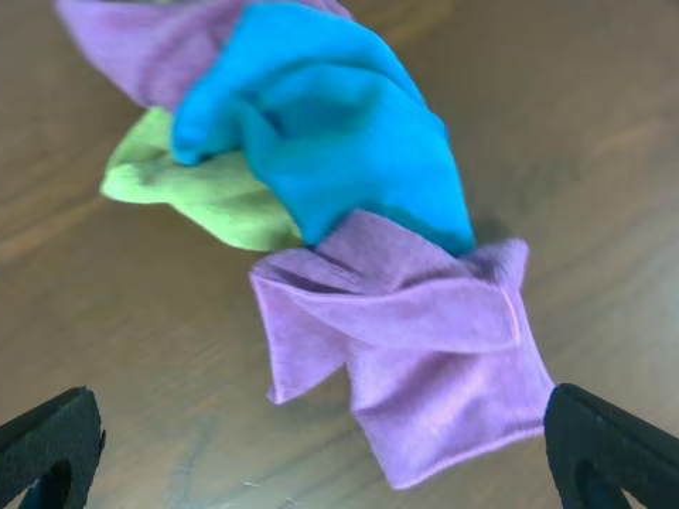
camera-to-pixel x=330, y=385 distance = 331 mm
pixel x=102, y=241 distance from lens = 342 mm
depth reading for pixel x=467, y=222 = 344 mm
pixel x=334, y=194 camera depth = 281 mm
